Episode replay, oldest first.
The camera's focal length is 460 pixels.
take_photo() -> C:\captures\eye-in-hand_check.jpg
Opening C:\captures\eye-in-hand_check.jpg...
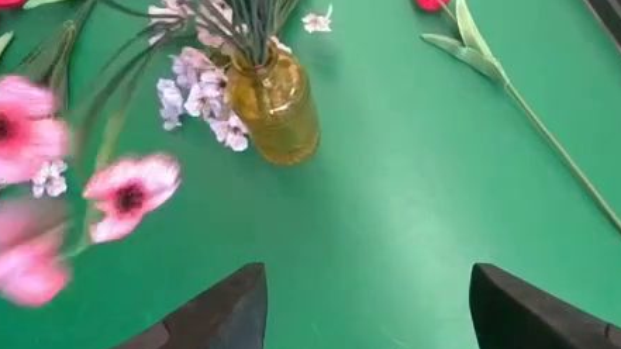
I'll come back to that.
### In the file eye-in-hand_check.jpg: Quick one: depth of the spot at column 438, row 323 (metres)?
0.357 meters.

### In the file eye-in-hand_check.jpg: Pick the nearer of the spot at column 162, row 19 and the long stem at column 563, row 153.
The long stem at column 563, row 153.

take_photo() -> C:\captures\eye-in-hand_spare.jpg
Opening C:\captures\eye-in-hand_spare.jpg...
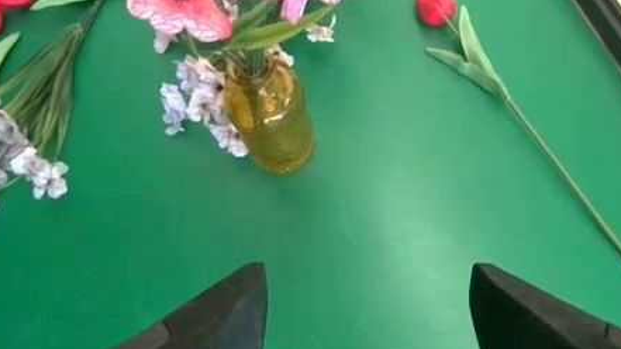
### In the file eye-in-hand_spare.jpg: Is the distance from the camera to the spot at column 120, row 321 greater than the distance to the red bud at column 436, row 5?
Nope.

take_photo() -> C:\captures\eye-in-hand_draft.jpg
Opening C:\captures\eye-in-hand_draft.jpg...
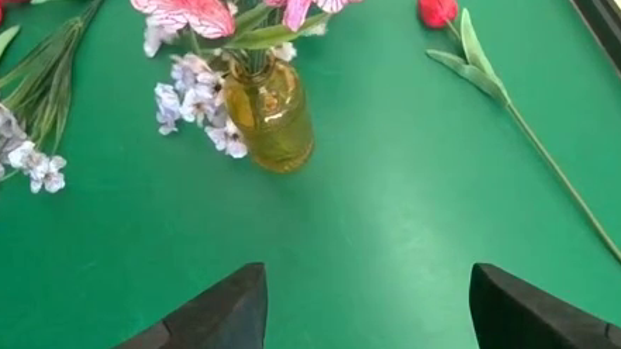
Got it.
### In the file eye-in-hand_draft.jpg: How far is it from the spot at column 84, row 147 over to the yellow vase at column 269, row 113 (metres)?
0.228 meters.

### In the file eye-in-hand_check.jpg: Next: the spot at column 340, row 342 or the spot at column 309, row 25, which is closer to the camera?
The spot at column 340, row 342.

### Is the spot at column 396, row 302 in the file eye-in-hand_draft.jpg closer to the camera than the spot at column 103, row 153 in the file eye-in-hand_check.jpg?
Yep.

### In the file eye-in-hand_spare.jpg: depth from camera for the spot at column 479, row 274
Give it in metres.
0.097 meters.

